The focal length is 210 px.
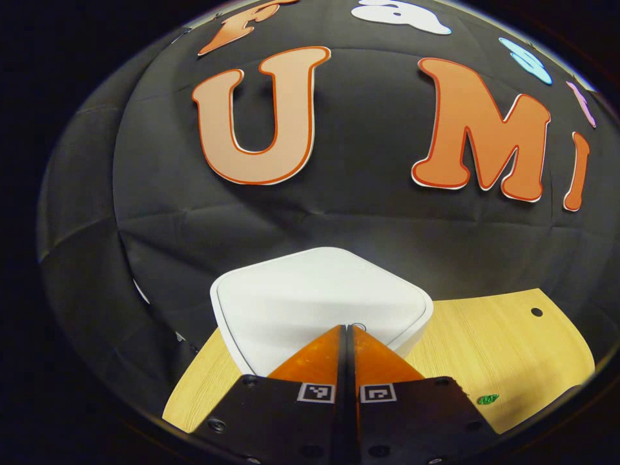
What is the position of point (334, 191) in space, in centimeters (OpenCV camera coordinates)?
(4.3, -8.6, 37.2)

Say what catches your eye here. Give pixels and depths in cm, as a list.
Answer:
- white garbage bin [318,298]: 22.0 cm
- wooden desktop [499,349]: 25.8 cm

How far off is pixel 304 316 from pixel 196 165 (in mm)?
438

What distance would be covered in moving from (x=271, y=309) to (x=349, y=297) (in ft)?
0.29

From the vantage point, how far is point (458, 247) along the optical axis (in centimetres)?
38.0

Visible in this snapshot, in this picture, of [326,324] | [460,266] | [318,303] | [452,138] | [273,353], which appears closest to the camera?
[273,353]

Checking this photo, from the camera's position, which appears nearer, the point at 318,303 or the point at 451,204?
the point at 318,303

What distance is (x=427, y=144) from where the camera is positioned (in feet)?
0.93

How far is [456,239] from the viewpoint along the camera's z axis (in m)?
0.37

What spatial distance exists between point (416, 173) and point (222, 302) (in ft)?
1.20

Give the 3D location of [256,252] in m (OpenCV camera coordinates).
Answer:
(-0.137, 0.056, 0.506)

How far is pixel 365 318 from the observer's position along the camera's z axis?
183mm

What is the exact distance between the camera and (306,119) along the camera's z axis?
300 mm

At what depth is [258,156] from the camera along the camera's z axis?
0.36 metres

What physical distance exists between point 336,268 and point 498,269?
49.3 cm

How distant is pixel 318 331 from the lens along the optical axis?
17.1 centimetres

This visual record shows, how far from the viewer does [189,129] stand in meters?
0.37

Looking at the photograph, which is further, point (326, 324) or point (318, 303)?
point (318, 303)
